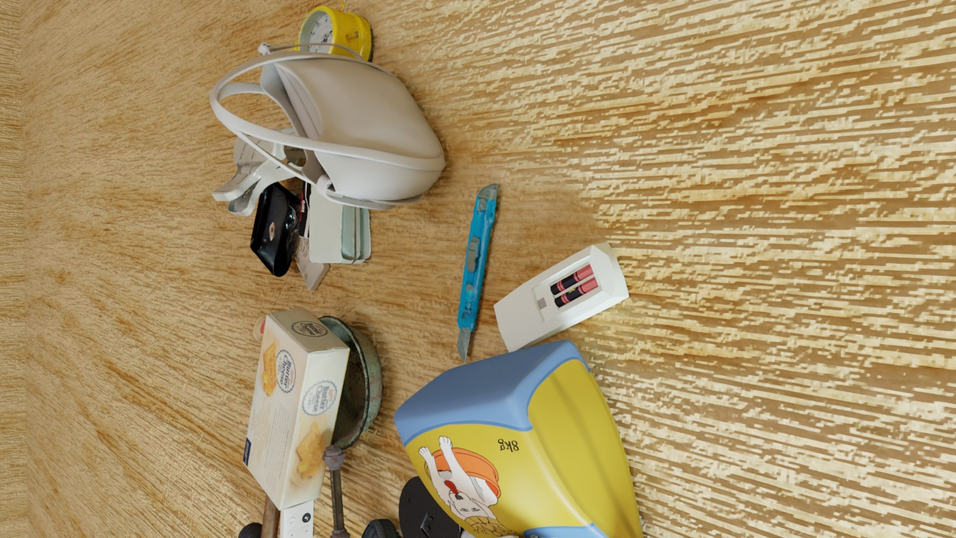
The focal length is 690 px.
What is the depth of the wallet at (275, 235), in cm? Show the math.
Edge pixels: (284, 187), (269, 271)
Physical size ≈ 11.5 cm
Size in pixels = √((284 − 269)² + (271 − 187)²) = 85 px
Distance from the camera = focal length × physical size / size in pixels = 690 × 11.5 / 85 = 93.4 cm
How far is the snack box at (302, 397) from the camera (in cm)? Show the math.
Edge pixels: (308, 311), (279, 509)
Physical size ≈ 23.5 cm
Size in pixels = √((308 − 279)² + (509 − 311)²) = 200 px
Distance from the camera = focal length × physical size / size in pixels = 690 × 23.5 / 200 = 81.1 cm
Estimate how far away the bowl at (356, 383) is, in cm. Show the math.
Edge pixels: (331, 316), (345, 449)
Physical size ≈ 16.0 cm
Size in pixels = √((345 − 331)² + (449 − 316)²) = 134 px
Distance from the camera = focal length × physical size / size in pixels = 690 × 16.0 / 134 = 82.4 cm
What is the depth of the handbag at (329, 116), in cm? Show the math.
Edge pixels: (244, 62), (434, 184)
Physical size ≈ 22.2 cm
Size in pixels = √((434 − 244)² + (184 − 62)²) = 226 px
Distance from the camera = focal length × physical size / size in pixels = 690 × 22.2 / 226 = 67.8 cm
